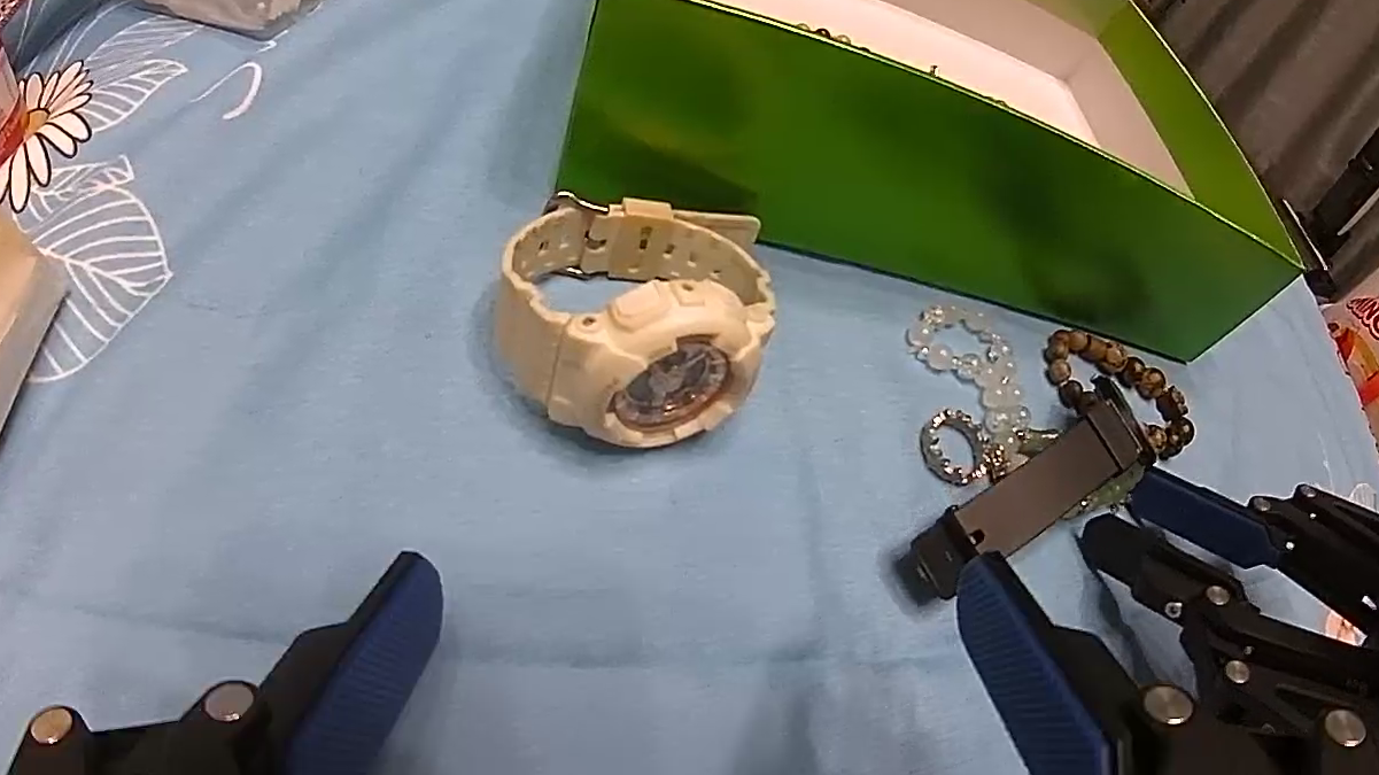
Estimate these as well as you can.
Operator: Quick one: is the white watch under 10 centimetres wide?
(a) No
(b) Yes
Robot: b
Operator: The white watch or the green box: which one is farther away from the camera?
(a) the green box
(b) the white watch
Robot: a
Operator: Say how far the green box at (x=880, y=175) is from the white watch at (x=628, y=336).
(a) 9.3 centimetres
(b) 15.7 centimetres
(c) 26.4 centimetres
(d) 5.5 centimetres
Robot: a
